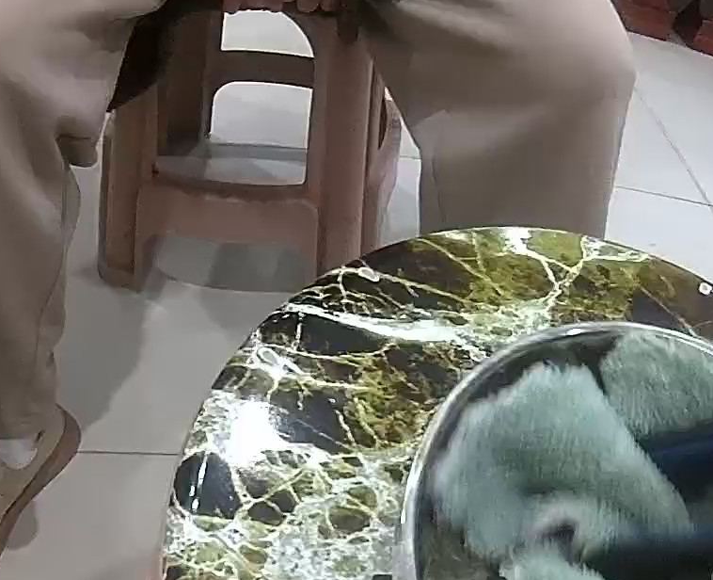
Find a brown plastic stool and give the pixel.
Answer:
[244, 181]

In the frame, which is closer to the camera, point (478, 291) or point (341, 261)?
point (478, 291)

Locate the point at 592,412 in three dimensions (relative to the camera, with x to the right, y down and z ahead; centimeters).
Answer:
(5.8, 2.9, 16.3)

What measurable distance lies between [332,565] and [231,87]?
1.211 metres

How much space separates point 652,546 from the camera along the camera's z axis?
0.139 m

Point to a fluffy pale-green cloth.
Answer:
[535, 444]

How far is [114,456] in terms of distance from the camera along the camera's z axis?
74.0 centimetres

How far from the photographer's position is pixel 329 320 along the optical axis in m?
0.246

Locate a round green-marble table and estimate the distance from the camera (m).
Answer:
(328, 397), 0.223 m

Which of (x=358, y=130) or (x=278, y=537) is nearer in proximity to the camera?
(x=278, y=537)

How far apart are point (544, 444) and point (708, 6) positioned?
6.731 feet

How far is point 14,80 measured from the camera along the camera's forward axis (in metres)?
0.436

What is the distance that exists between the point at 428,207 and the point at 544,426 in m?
0.441

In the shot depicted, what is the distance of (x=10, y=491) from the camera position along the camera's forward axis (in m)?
0.648

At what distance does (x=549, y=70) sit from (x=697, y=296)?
0.855 ft

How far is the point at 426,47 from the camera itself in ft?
1.790

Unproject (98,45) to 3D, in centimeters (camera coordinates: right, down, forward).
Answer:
(-20.6, -20.1, 51.1)

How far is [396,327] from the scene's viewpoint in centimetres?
24.9

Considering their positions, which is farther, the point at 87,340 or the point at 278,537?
the point at 87,340

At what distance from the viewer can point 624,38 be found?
1.591 feet

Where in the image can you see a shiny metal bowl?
(415, 510)
